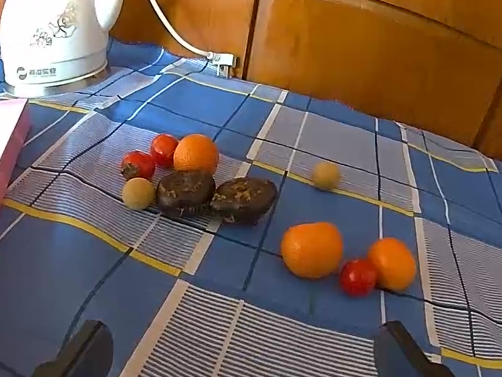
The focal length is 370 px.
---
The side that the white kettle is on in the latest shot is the left.
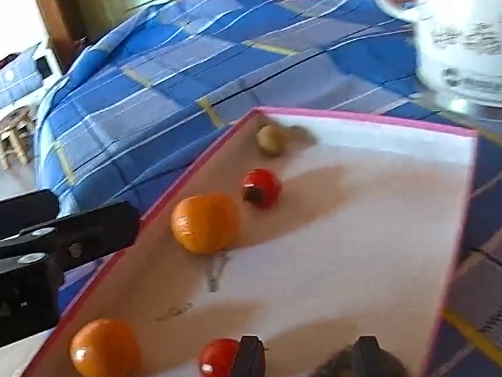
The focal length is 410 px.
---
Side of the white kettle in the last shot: right.
